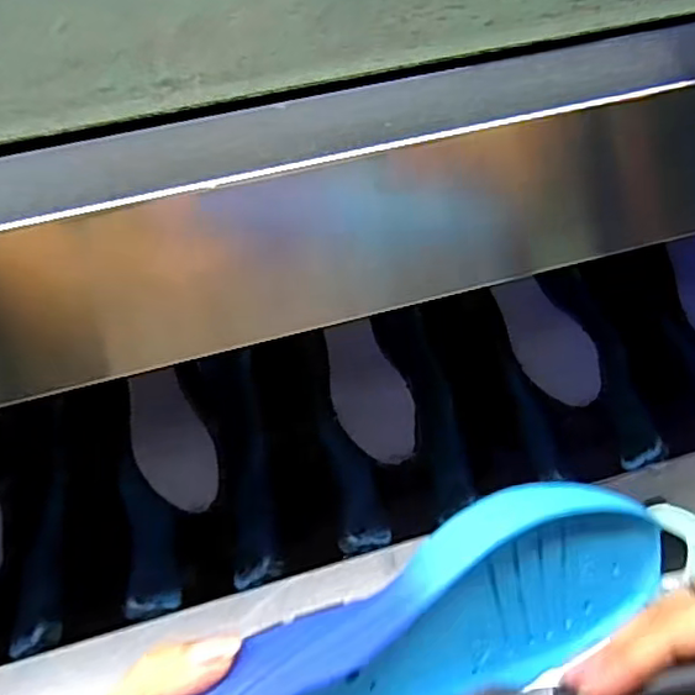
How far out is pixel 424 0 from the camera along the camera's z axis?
1.113 feet

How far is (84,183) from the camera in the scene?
0.952 feet

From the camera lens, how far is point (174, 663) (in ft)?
0.89

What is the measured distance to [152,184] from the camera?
287 millimetres

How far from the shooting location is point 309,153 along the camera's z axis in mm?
281

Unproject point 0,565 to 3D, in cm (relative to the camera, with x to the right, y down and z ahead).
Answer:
(-29.1, 19.1, 70.3)

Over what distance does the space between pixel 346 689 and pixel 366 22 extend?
291 millimetres

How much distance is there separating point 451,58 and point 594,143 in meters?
0.41

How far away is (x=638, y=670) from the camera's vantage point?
0.25 metres

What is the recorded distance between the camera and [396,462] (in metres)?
0.70

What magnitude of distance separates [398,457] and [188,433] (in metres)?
0.20

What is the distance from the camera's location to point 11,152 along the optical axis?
0.32 m

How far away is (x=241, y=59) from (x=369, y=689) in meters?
0.27

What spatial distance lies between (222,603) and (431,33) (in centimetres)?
47.7

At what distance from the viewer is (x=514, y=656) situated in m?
0.33

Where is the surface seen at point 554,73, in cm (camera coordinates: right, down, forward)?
(8.7, -11.4, 28.4)

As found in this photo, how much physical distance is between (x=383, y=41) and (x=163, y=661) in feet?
0.88

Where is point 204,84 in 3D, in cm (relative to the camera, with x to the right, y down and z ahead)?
(-5.7, -11.3, 32.5)
